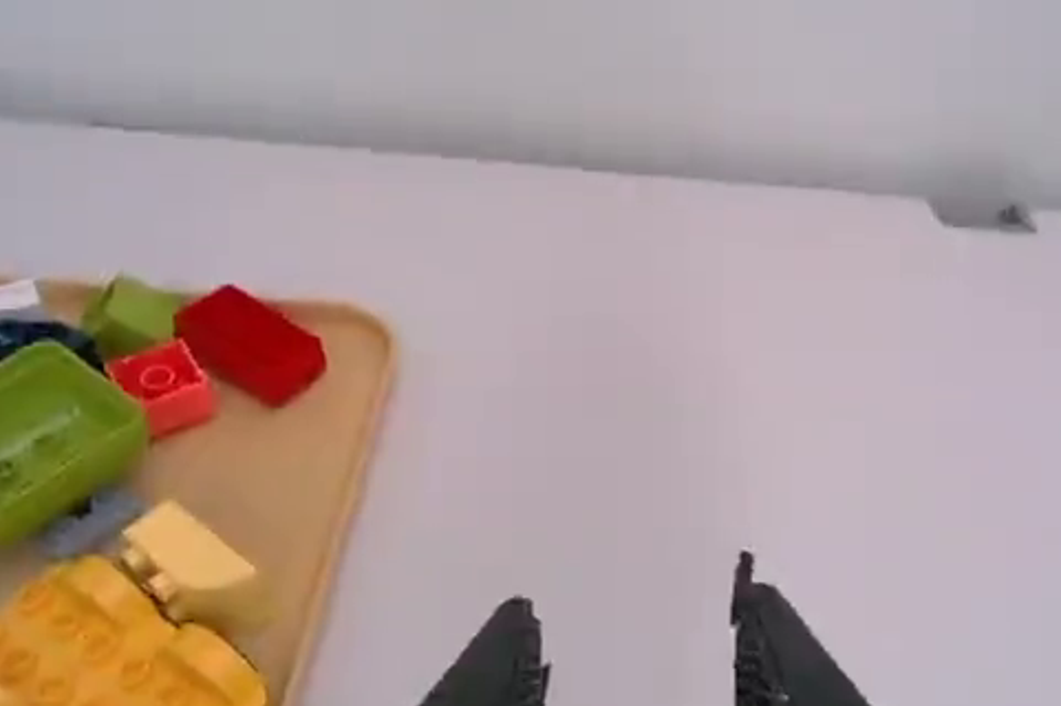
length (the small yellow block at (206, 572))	56 mm
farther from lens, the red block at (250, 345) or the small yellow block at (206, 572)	the red block
